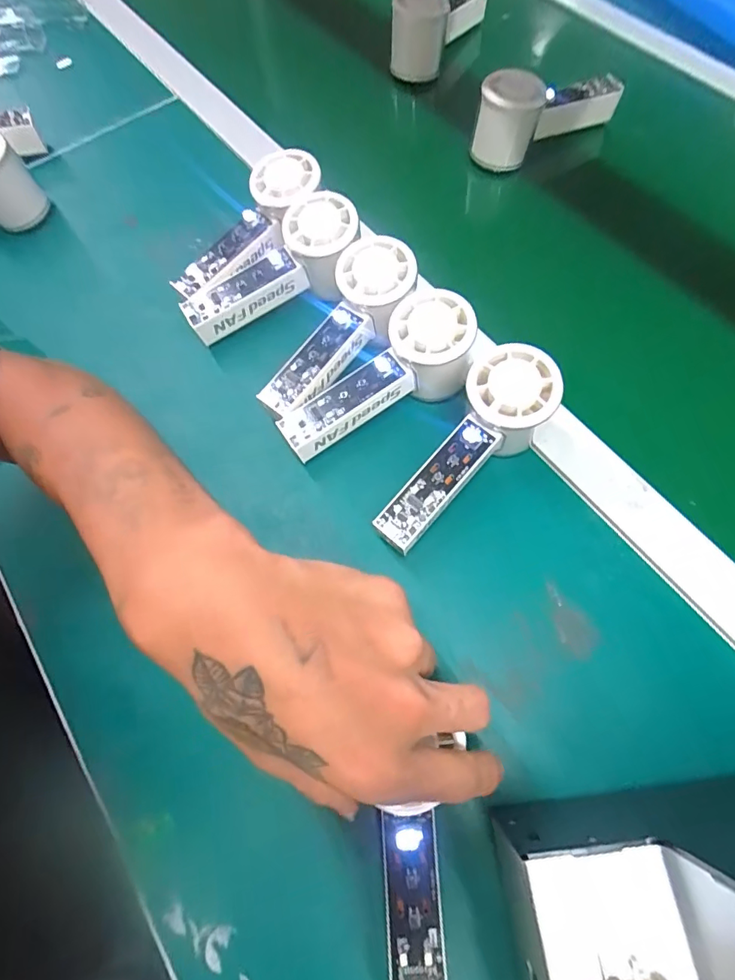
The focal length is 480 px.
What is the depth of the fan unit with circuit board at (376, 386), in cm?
33.8
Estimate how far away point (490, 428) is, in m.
0.29
